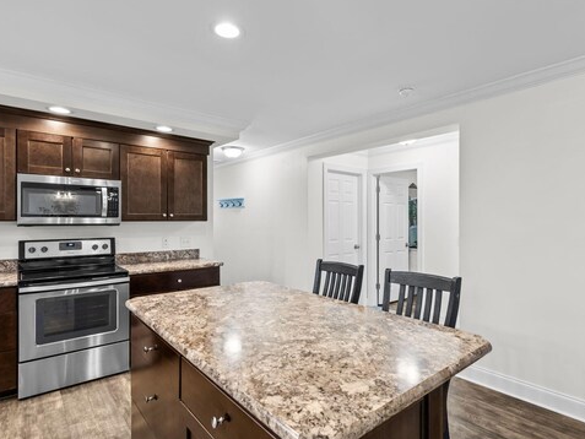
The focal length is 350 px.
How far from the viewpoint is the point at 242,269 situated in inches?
235

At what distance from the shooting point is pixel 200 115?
370 cm

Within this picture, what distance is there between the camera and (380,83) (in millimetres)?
2860

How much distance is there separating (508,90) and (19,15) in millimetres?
3257

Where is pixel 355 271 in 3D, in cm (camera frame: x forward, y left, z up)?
(219, -39, -33)

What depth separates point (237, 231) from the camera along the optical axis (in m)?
6.11

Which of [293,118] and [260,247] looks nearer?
[293,118]

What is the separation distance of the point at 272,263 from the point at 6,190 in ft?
10.6

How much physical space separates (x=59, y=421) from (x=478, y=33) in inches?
146

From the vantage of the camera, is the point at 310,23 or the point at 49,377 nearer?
the point at 310,23

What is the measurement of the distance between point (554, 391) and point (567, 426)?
9.5 inches

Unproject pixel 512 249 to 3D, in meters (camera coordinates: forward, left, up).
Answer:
(2.74, -1.73, -0.24)

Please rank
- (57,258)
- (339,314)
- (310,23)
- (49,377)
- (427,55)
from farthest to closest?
(57,258) > (49,377) > (427,55) > (310,23) > (339,314)

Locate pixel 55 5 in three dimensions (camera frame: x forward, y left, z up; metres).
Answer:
(1.85, 1.21, 1.10)

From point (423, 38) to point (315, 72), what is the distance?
808mm

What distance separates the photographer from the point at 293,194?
493cm

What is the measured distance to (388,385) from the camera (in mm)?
939

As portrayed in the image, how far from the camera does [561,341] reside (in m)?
2.47

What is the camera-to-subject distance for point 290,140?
15.6 feet

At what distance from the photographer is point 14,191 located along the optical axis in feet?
9.84

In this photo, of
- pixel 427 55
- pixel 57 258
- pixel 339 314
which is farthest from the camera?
pixel 57 258

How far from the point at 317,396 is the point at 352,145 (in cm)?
352

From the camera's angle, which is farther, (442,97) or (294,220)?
(294,220)
